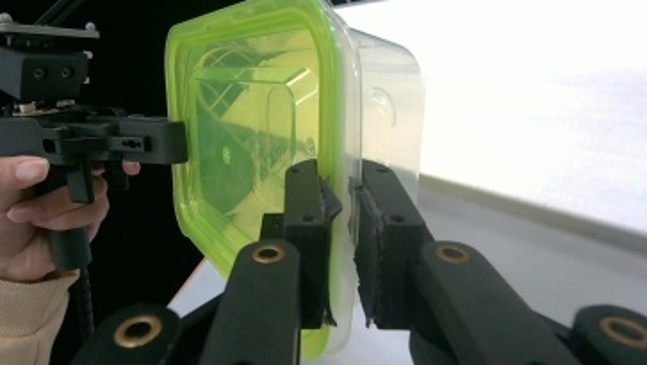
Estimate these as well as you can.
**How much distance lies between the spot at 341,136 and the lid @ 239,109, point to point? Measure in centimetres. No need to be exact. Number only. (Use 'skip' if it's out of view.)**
11

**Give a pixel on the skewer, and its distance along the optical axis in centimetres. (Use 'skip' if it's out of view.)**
skip

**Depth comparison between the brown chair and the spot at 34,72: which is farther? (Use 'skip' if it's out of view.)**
skip

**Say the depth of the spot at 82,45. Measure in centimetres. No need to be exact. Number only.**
25

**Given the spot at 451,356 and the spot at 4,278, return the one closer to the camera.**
spot at 451,356

